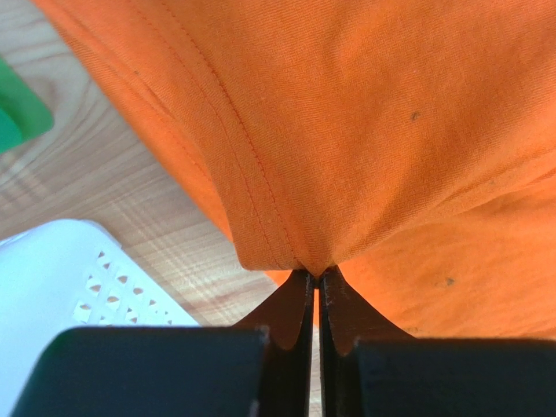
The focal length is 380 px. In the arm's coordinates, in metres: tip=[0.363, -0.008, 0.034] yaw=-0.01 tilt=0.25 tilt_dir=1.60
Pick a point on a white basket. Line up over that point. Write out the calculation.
White basket: pixel (21, 295)
Going straight down, the gripper lands at: (318, 224)
Offset right in the image ≈ -0.094 m
Offset up in the image ≈ 0.011 m (measured parallel to the ground, though from here the point appears below the landing spot)
Image right, in the arm's axes = (cos(yaw), sin(yaw)) = (cos(-0.01), sin(-0.01)) = (1.000, -0.010)
Image up, in the arm's axes = (-sin(yaw), cos(yaw)) = (0.010, 1.000)
Move = offset right * image right + offset up * image up = -0.094 * (1.000, -0.010) + 0.011 * (0.010, 1.000) = (-0.094, 0.012) m
Goal = tip + move = (0.363, -0.008) + (-0.094, 0.012) = (0.269, 0.004) m
Length of the move = sqrt((-0.094)^2 + 0.012^2) = 0.095 m
Lined up before the move (within 0.02 m)? 0.095 >= 0.02, so no
